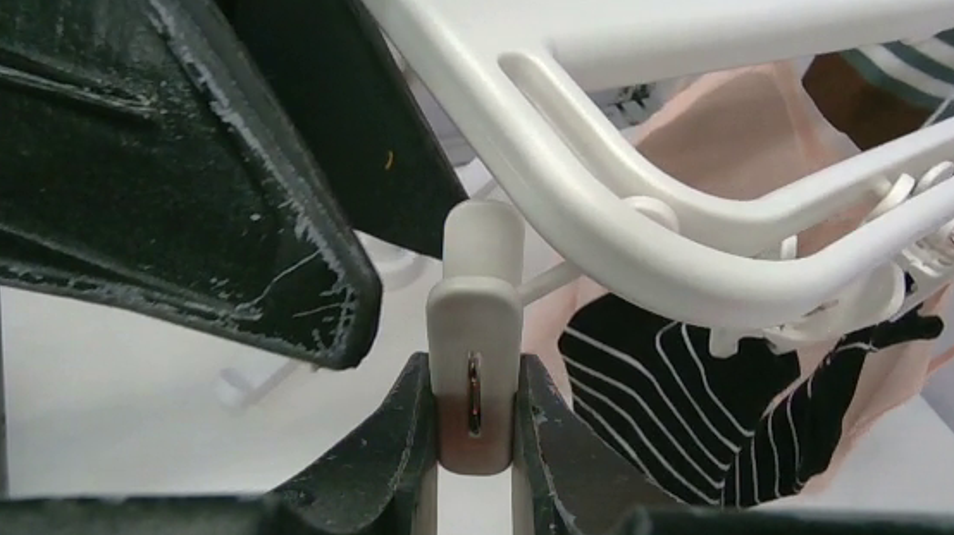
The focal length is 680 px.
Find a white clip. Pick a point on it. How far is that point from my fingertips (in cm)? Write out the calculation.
Where the fingertips would meet: pixel (480, 369), depth ≈ 14.9 cm
White clip: pixel (472, 322), depth ≈ 10.7 cm
Ahead = object depth - fingertip depth = 10.7 - 14.9 = -4.2 cm
Right of the fingertips ≈ 0.0 cm
Down from the fingertips ≈ -1.3 cm
Total distance = sqrt(ahead^2 + right^2 + down^2) = sqrt((-4.2)^2 + 0.0^2 + (-1.3)^2) = 4.4 cm
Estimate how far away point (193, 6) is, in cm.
7.1
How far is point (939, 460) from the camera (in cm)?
56.0
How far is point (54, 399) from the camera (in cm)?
50.1
